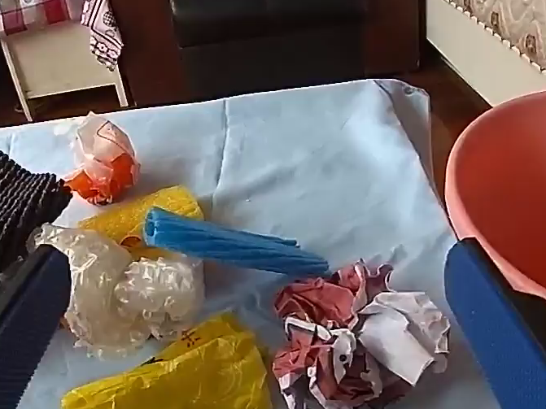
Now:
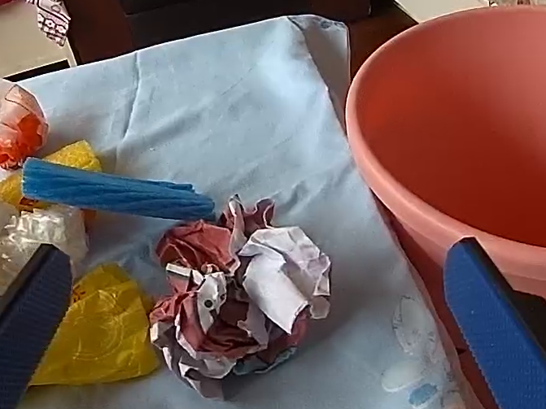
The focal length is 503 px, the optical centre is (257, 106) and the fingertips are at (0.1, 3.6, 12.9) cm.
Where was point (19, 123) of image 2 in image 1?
[113, 161]
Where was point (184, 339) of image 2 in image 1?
[317, 389]
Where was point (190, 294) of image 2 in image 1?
[323, 348]
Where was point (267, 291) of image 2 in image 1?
[391, 348]
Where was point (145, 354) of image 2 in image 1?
[261, 400]
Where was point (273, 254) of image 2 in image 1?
[396, 314]
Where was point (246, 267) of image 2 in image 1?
[363, 324]
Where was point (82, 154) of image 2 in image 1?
[185, 200]
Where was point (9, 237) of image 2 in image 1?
[129, 282]
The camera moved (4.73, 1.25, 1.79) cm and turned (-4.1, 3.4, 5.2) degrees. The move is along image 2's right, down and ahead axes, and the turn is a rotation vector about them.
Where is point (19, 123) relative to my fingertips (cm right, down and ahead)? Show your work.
Match in image 1: (113, 161)
Lens distortion: too large to triangulate
Estimated depth ~ 32.2 cm
Right of the camera ~ -16.6 cm
Down from the camera ~ 1.1 cm
From the fingertips = (right, down, depth) - fingertips = (-16.6, 1.1, 32.2) - (0.1, 3.6, 12.9) = (-16.7, -2.5, 19.3) cm
Between the fingers? no
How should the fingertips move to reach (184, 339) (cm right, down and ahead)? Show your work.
Match in image 1: (317, 389)
Lens distortion: too large to triangulate
Estimated depth ~ 15.9 cm
Right of the camera ~ -2.5 cm
Down from the camera ~ 8.0 cm
From the fingertips = (right, down, depth) - fingertips = (-2.5, 8.0, 15.9) - (0.1, 3.6, 12.9) = (-2.6, 4.4, 3.0) cm
Between the fingers? no
